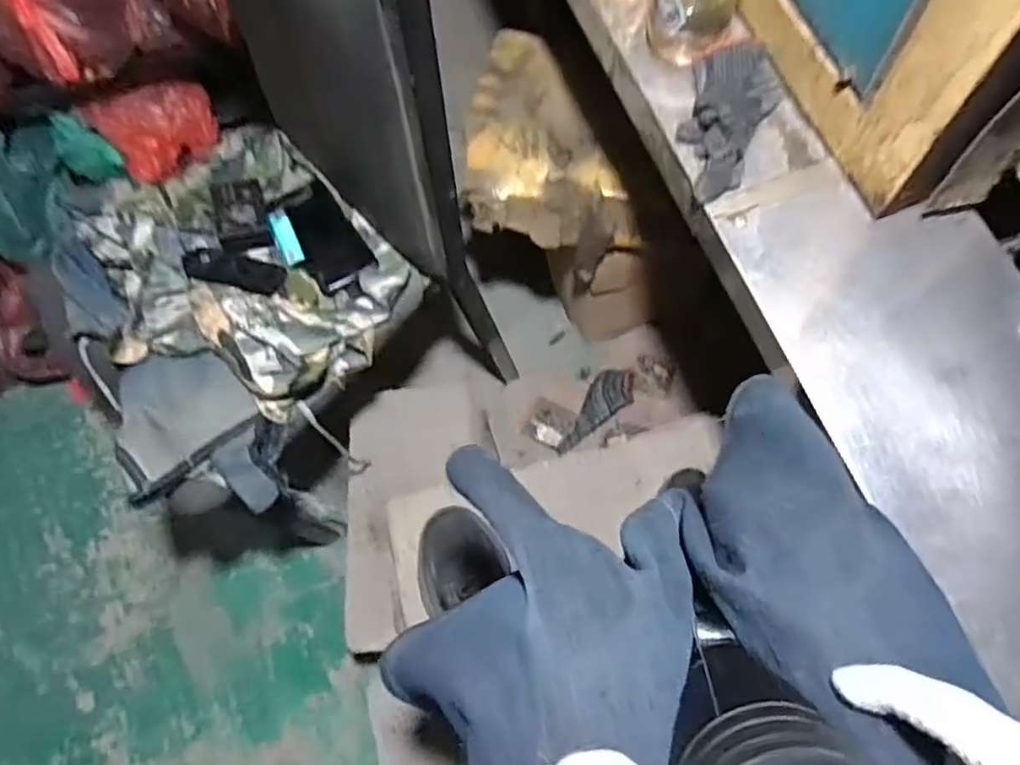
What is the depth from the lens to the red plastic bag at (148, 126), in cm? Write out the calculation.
Edges: (87, 125), (204, 88)
True size across the view ≈ 22.5 cm
Size in the image = √((204 - 87)² + (125 - 88)²) = 123 px
Focal length ≈ 660 px
Distance = focal length · true size / size in the image = 660 · 22.5 / 123 = 120.7 cm
